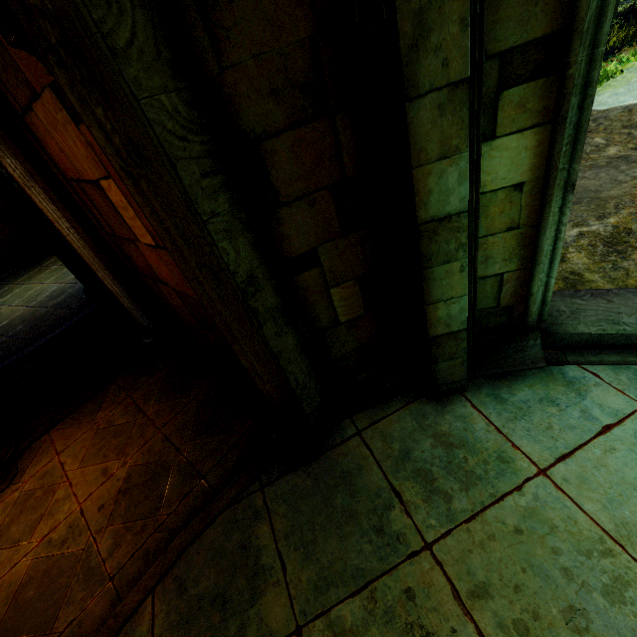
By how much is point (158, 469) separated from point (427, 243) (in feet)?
12.7

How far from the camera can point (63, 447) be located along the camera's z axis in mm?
4523

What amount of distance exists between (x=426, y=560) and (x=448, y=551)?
0.18 metres

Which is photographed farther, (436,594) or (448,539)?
(448,539)

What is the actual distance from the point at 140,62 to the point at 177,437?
12.7 ft

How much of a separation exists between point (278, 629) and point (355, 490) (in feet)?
3.67

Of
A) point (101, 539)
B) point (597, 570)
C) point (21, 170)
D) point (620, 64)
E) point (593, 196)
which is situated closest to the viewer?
point (597, 570)

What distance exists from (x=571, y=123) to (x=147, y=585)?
4.87 m

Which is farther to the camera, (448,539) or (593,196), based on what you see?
(593,196)

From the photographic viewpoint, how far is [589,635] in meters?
1.92

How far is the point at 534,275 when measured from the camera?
2.81m

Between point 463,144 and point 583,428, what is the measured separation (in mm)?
2616

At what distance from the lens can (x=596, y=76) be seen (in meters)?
1.95

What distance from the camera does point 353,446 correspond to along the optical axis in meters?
3.24

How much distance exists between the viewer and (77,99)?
1.51 metres

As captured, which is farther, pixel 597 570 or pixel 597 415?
pixel 597 415

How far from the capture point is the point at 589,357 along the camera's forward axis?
3207 millimetres

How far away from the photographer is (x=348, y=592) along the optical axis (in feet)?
7.84

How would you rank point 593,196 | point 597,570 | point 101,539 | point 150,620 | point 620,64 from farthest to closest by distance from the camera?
1. point 620,64
2. point 593,196
3. point 101,539
4. point 150,620
5. point 597,570

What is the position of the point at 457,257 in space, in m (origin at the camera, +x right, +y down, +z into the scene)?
(1.01, -0.45, 2.32)

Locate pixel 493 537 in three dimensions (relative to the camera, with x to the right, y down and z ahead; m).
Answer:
(1.31, 1.65, 2.39)

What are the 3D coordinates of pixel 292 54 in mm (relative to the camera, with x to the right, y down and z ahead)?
(-150, -1506, 1815)

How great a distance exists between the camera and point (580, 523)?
91.1 inches
